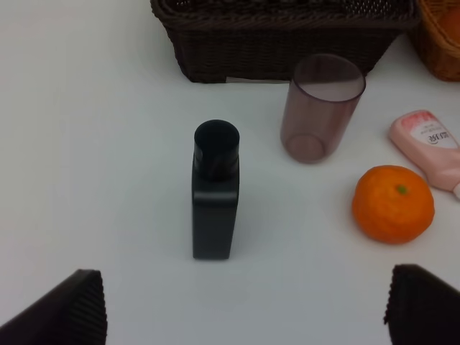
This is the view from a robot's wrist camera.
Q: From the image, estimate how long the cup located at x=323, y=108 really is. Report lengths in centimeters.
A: 11.4 cm
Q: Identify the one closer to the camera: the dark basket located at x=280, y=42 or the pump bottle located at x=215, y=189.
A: The pump bottle
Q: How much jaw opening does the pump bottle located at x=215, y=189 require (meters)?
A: 0.032 m
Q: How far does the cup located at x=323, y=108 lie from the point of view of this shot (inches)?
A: 15.2 in
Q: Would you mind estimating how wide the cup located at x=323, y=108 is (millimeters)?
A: 63 mm
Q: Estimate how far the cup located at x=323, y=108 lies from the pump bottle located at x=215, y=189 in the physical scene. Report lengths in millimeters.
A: 146 mm
